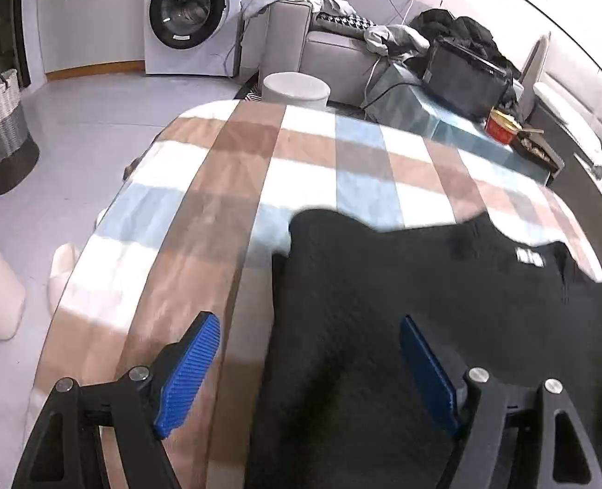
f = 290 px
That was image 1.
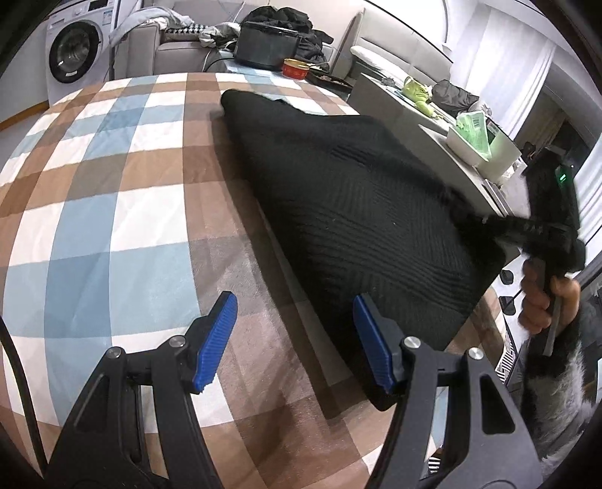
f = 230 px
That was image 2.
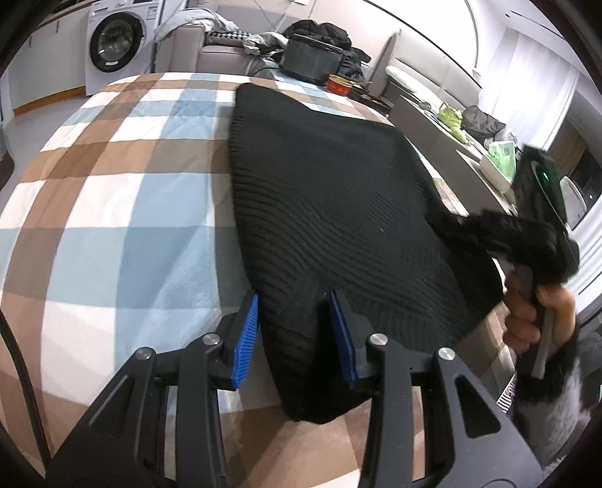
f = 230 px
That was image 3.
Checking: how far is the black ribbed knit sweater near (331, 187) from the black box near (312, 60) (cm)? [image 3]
approximately 109.6 cm
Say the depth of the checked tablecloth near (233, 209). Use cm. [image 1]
approximately 24.8 cm
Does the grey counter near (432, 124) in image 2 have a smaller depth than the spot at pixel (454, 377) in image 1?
nope
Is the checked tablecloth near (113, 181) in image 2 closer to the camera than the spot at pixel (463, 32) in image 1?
yep
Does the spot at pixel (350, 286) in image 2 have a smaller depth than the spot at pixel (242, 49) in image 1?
yep
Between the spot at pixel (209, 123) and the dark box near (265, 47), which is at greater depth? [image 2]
the dark box near (265, 47)
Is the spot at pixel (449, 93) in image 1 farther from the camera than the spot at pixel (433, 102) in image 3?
nope
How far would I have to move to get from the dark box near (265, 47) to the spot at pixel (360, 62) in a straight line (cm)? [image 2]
approximately 194.2 cm
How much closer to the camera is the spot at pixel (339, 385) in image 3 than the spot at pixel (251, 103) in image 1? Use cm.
27.9 cm
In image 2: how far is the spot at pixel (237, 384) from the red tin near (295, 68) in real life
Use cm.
approximately 121.8 cm
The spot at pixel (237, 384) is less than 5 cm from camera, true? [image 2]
nope
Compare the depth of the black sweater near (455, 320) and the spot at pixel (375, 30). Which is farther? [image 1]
the spot at pixel (375, 30)
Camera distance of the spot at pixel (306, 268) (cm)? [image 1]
approximately 18.5 cm
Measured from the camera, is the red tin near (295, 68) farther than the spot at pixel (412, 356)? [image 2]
yep
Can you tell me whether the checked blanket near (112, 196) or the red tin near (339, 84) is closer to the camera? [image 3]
the checked blanket
